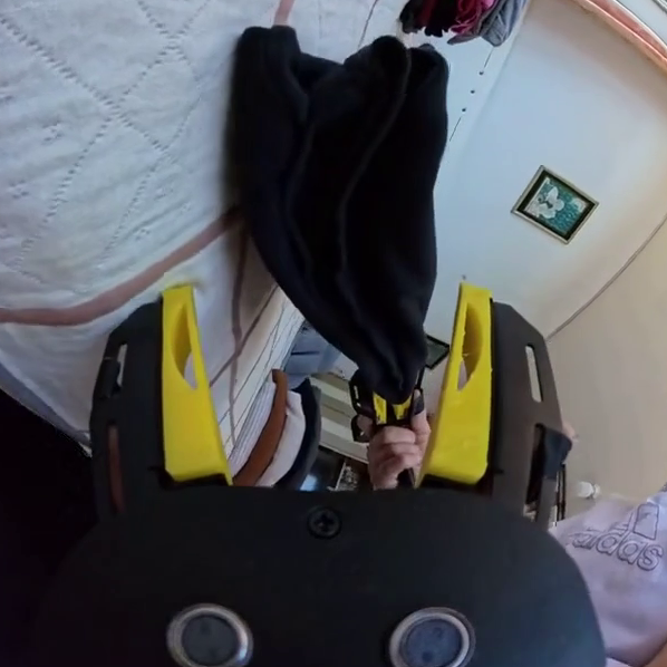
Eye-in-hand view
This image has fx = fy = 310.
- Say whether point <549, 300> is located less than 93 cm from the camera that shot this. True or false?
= false
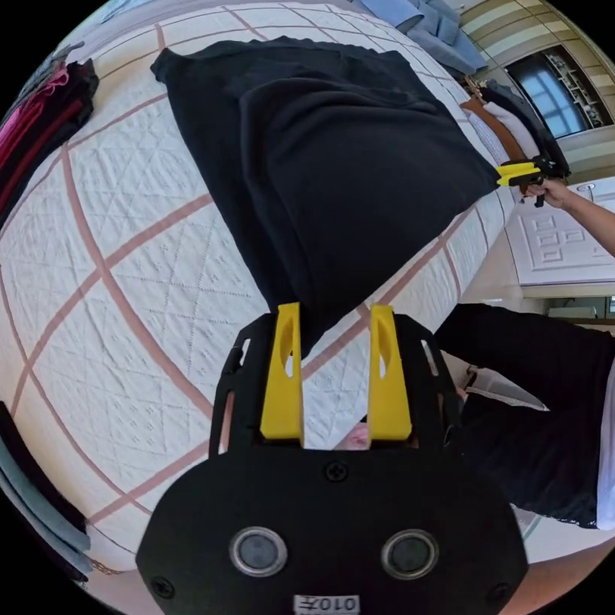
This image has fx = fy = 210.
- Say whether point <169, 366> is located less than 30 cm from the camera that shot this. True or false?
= true
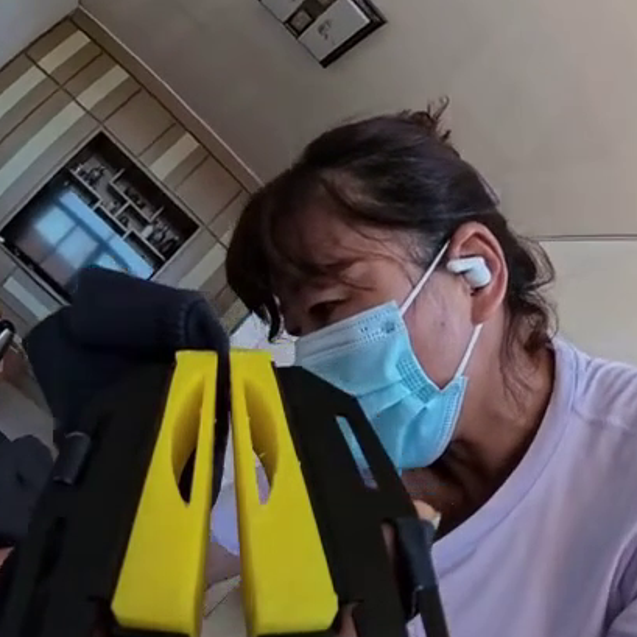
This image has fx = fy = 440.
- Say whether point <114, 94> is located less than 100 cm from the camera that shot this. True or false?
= false
